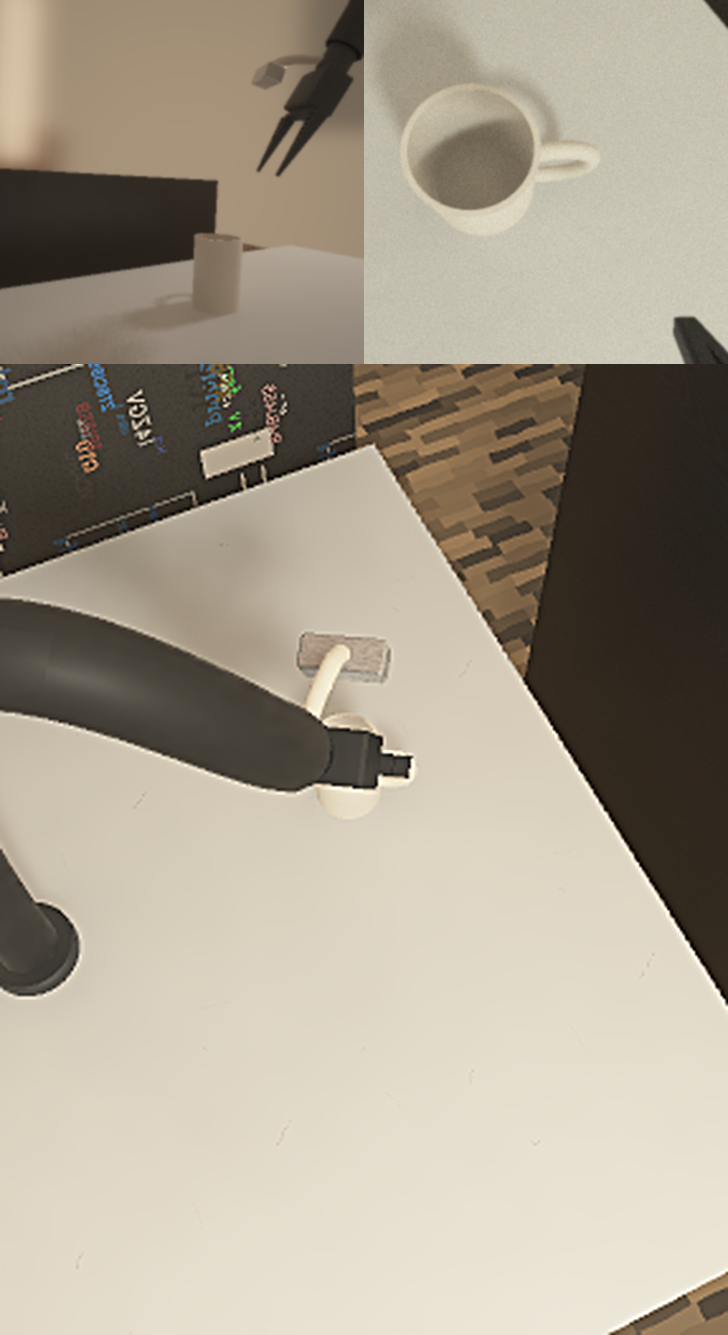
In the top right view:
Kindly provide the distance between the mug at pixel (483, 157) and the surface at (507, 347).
0.121 meters
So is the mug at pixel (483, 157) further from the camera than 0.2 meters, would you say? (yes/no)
yes
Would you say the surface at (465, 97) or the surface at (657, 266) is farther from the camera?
the surface at (657, 266)
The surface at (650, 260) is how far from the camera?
0.316 meters
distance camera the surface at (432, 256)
0.308 meters
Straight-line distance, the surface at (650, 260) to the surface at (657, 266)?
0.006 meters
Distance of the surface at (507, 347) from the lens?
0.300 meters
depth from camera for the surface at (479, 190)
0.314 meters
